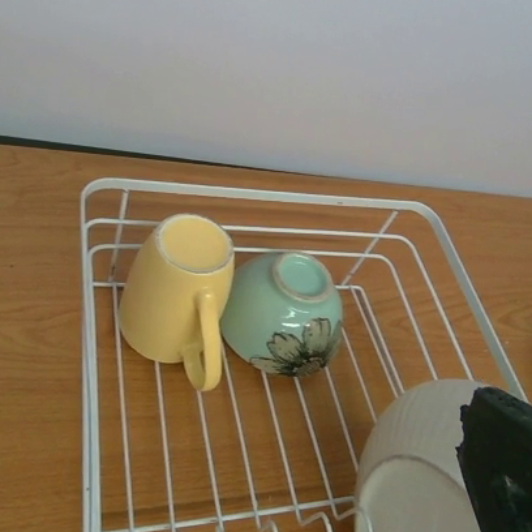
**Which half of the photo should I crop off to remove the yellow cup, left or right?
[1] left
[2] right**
1

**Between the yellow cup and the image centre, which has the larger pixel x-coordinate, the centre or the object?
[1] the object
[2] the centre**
2

